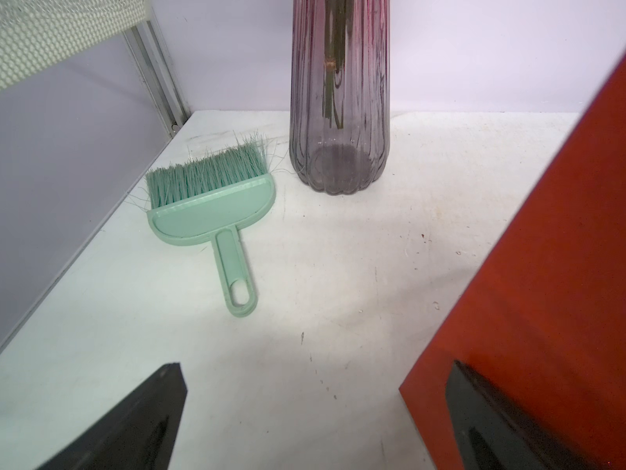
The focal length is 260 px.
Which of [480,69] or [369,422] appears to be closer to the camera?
[369,422]

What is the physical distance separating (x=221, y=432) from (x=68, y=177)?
9.82 inches

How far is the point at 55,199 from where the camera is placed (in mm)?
239

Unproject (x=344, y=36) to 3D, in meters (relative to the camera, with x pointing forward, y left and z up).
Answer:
(0.185, -0.023, 0.133)

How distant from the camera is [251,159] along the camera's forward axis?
299 millimetres

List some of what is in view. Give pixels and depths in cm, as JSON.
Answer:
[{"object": "brush", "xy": [207, 211], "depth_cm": 25.8}]

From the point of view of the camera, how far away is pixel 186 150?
1.112 feet

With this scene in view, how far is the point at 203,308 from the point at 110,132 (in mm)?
228

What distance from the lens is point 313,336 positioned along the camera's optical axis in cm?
17.9

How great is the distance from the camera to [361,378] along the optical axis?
16.0 centimetres

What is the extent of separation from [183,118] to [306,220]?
284 millimetres

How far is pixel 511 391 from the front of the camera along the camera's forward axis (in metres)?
0.068

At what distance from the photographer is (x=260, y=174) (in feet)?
0.929

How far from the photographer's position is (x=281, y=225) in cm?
24.7

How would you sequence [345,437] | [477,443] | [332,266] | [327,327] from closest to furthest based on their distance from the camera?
[477,443], [345,437], [327,327], [332,266]

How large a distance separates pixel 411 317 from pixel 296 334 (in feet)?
0.262

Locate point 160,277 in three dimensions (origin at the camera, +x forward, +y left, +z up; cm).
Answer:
(22.0, 12.3, -3.2)

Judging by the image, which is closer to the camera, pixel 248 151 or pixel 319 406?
pixel 319 406
